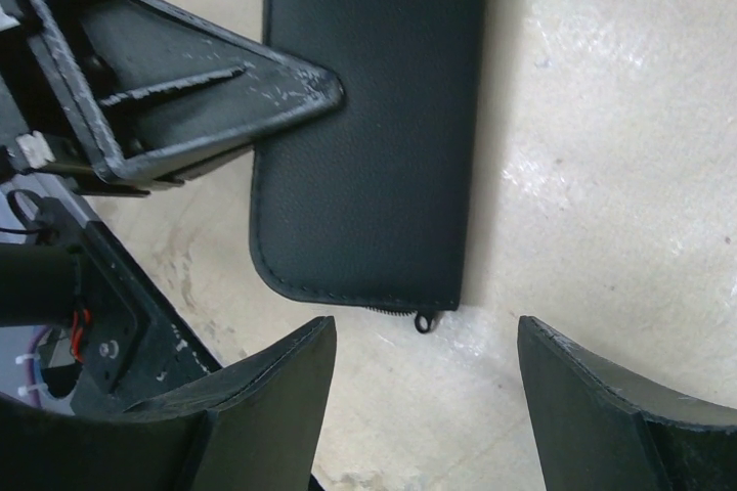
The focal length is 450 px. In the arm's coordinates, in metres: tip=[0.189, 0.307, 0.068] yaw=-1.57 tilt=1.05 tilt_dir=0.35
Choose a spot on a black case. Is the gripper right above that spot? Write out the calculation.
Black case: pixel (359, 207)
Where the gripper would land: (489, 326)
Offset right in the picture ≈ -0.037 m
Offset up in the picture ≈ 0.049 m
Picture right, in the arm's axes = (cos(yaw), sin(yaw)) = (cos(-1.57), sin(-1.57)) = (0.001, -1.000)
Picture up, in the arm's axes = (-sin(yaw), cos(yaw)) = (1.000, 0.001)
Move = offset right × picture right + offset up × picture up = -0.037 × (0.001, -1.000) + 0.049 × (1.000, 0.001) = (0.049, 0.037) m
Target = tip + move = (0.189, 0.307) + (0.049, 0.037) = (0.238, 0.344) m
Distance to move = √(0.049² + 0.037²) = 0.061 m
Lined up (within 0.02 m)? 0.061 ≥ 0.02, so no
